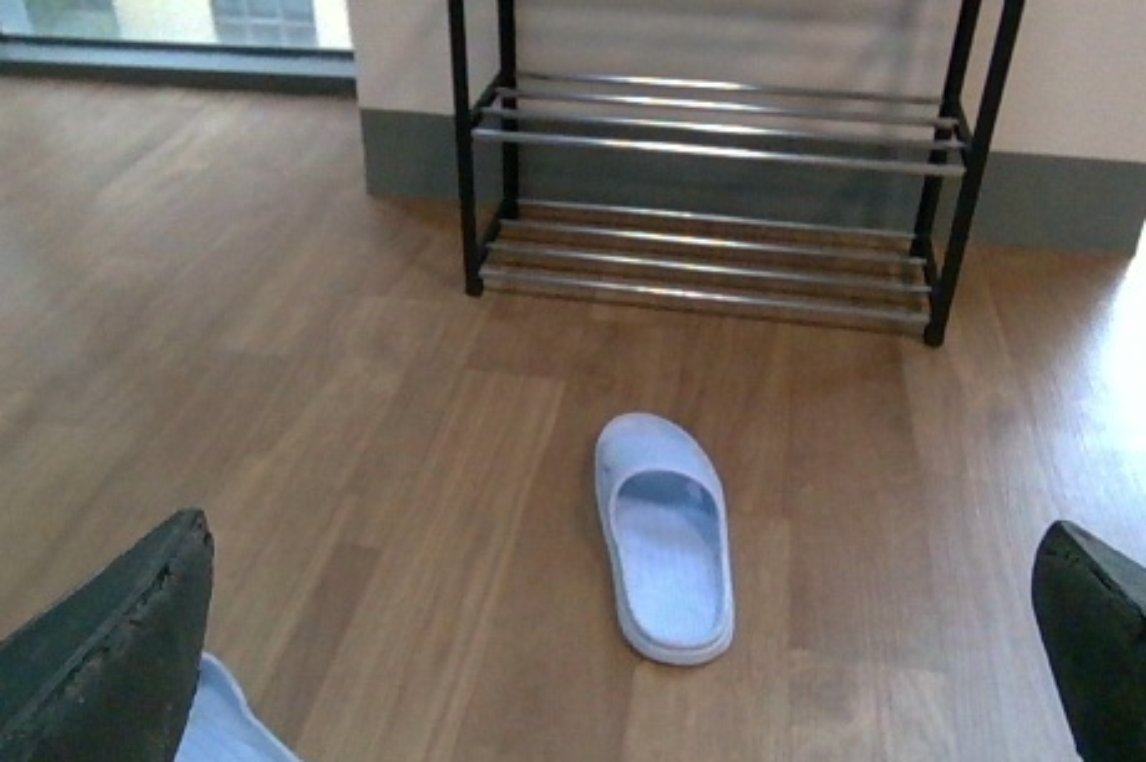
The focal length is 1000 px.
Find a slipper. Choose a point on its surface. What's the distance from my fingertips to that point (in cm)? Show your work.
Where the fingertips would meet: at (621, 546), depth ≈ 10.0 cm
Slipper: at (666, 539), depth ≈ 80.5 cm
Ahead = object depth − fingertip depth = 80.5 − 10.0 = 70.5 cm
Right of the fingertips ≈ 9.2 cm
Down from the fingertips ≈ 15.3 cm
Total distance = √(ahead² + right² + down²) = √(70.5² + 9.2² + 15.3²) = 72.7 cm
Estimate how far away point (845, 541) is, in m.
0.828
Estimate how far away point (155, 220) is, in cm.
130.7
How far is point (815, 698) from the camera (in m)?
0.708
